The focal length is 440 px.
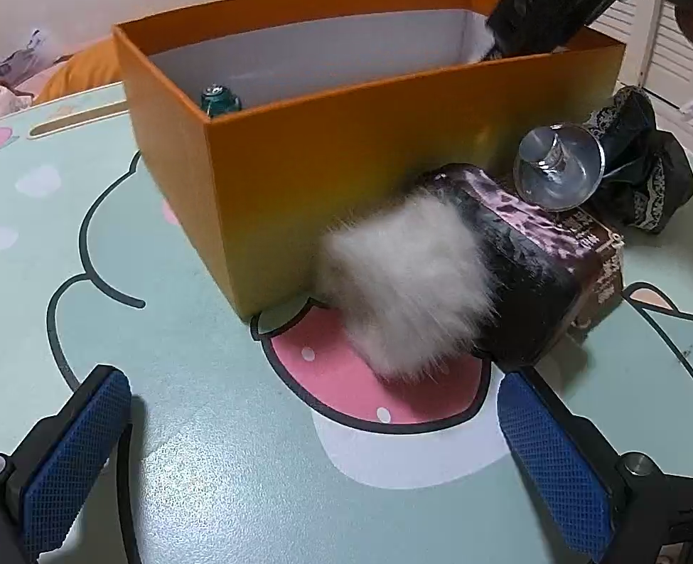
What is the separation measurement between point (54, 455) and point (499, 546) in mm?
104

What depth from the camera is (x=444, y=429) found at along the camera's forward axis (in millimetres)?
114

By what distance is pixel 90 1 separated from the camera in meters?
0.993

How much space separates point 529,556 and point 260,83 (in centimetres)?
24.6

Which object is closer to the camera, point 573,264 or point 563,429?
point 563,429

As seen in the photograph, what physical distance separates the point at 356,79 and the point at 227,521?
0.245 m

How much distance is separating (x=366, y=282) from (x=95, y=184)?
149 millimetres

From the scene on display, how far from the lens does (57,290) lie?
0.137 metres

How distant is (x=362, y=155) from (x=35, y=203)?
162mm

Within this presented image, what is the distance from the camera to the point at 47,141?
8.12 inches

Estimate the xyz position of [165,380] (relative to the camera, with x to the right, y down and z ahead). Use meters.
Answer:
(-0.053, 0.030, 0.119)

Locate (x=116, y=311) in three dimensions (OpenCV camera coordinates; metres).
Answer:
(-0.077, 0.011, 0.134)

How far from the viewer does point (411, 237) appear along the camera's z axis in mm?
113

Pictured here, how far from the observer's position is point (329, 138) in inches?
4.13

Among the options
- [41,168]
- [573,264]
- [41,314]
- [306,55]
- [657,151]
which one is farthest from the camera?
[306,55]

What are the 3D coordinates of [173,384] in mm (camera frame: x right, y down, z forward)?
(-50, 31, 118)

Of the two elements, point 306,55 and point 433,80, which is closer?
point 433,80

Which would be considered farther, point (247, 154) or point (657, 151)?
point (657, 151)

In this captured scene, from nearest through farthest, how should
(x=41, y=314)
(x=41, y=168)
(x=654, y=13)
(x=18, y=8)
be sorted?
(x=41, y=314)
(x=41, y=168)
(x=654, y=13)
(x=18, y=8)

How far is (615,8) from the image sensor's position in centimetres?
74.6

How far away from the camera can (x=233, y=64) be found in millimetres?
210

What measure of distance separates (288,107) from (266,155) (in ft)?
0.041

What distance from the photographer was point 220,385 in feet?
0.394
